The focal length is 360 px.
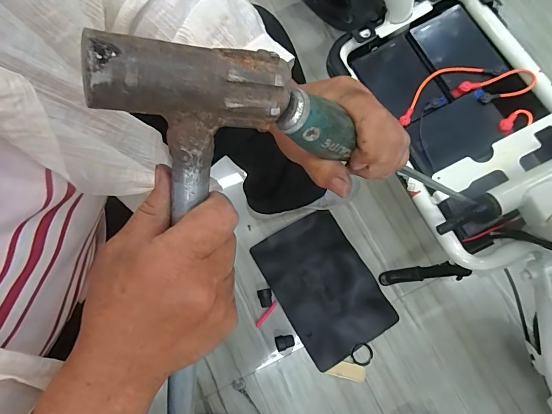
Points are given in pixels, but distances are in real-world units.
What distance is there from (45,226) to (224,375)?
0.565 m

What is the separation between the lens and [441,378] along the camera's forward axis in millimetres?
691

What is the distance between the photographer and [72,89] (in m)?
0.250

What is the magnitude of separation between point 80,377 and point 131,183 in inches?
6.39

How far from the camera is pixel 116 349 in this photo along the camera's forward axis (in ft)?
0.630

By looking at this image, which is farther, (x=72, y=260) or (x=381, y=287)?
(x=381, y=287)

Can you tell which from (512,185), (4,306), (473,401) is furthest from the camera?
(473,401)

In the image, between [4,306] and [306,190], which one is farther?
[306,190]

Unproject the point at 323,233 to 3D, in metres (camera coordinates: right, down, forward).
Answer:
(0.106, 0.058, 0.795)

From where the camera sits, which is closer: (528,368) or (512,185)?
(512,185)

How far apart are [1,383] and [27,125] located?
0.174 meters

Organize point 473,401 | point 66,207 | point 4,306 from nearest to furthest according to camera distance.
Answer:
point 4,306 → point 66,207 → point 473,401

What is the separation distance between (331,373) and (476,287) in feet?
1.146

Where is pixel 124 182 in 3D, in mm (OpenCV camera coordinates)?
(-125, -20, 301)

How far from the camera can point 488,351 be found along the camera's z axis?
703 mm

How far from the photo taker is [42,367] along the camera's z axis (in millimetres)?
242

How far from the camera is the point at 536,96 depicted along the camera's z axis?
0.559 meters

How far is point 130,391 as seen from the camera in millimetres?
200

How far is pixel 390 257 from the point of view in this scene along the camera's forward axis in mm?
771

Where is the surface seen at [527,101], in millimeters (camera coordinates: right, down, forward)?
(386, -162, 559)

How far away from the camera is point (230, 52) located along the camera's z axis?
0.604 ft

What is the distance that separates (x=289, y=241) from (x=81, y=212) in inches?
21.77

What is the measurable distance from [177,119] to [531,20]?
1.206m
